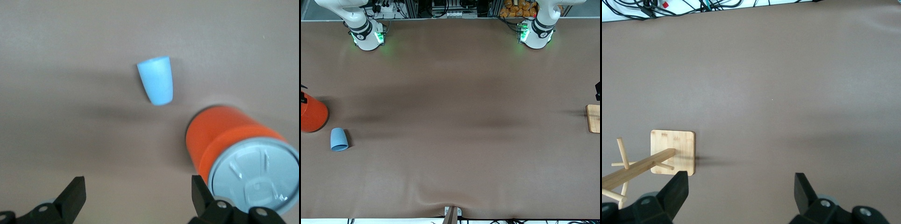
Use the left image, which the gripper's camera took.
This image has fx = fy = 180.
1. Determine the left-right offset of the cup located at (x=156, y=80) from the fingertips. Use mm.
26 mm to the right, more or less.
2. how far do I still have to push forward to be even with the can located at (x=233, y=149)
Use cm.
Around 12.9 cm to go.
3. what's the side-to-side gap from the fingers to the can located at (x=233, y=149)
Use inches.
Estimate: 5.9 in to the right.
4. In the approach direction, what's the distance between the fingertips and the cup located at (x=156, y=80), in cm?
Estimated 24.9 cm.
